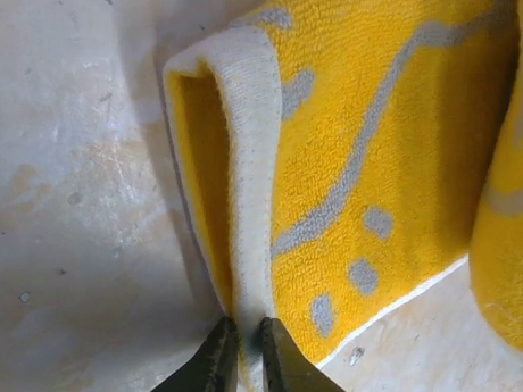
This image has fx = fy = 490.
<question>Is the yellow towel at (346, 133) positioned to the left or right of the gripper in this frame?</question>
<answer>Right.</answer>
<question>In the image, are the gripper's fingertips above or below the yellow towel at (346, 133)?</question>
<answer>Below.</answer>
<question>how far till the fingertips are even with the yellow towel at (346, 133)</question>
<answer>3.8 centimeters.</answer>
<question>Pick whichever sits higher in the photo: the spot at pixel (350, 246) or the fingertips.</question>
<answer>The spot at pixel (350, 246).</answer>
